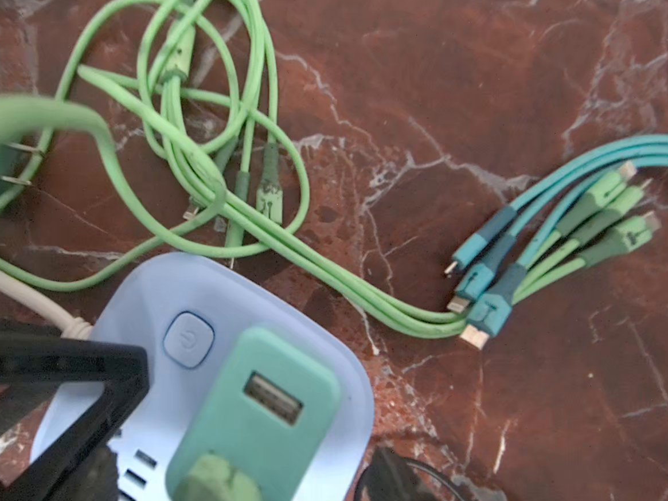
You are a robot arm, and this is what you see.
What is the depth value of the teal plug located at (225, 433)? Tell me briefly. It's 80 millimetres away.
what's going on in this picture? a black gripper is over a pale blue power block with a teal usb charger on it, next to green and teal cables on a reddish-brown marbled surface.
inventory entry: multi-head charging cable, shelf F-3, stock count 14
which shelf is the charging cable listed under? shelf F-3
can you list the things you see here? there are some charging cables, a power socket block, a usb charger and part of a black gripper.
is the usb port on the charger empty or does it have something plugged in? the usb port is empty.
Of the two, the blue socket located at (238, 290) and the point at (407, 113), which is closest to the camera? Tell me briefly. The blue socket located at (238, 290) is closer.
